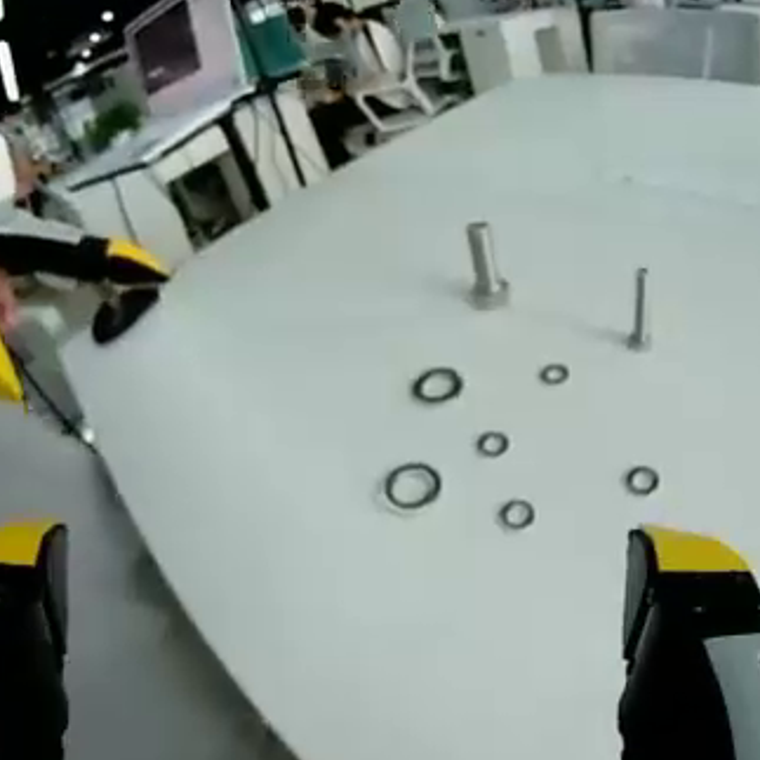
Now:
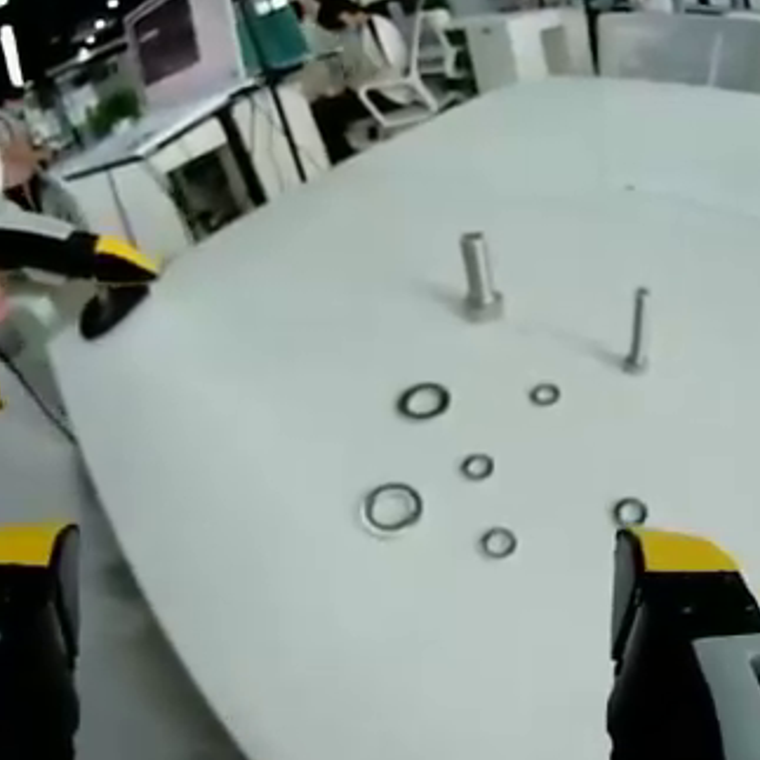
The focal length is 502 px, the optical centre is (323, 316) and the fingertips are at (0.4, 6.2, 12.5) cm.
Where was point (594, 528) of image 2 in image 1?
[607, 499]
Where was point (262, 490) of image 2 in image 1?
[281, 477]
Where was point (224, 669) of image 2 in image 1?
[248, 657]
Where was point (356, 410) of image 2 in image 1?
[368, 398]
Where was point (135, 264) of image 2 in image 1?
[147, 266]
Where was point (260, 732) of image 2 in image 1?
[292, 716]
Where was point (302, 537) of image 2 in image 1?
[322, 520]
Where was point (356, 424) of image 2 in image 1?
[369, 411]
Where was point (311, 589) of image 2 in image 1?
[334, 569]
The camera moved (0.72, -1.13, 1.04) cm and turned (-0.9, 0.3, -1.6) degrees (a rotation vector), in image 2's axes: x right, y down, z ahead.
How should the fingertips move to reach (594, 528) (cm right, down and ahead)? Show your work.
In image 1: (607, 499)
Lens distortion: too large to triangulate
Estimated depth ~ 20.4 cm
Right of the camera ~ 13.3 cm
Down from the camera ~ 10.4 cm
Offset = (right, down, depth) - fingertips = (13.3, 10.4, 20.4) - (0.4, 6.2, 12.5) = (12.9, 4.2, 7.9) cm
Between the fingers? no
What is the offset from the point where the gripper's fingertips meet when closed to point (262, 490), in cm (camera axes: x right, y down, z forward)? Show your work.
In image 1: (281, 477)
Lens distortion: too large to triangulate
Estimated depth ~ 29.4 cm
Right of the camera ~ -3.8 cm
Down from the camera ~ 10.7 cm
Offset = (right, down, depth) - fingertips = (-3.8, 10.7, 29.4) - (0.4, 6.2, 12.5) = (-4.2, 4.5, 16.9) cm
Between the fingers? no
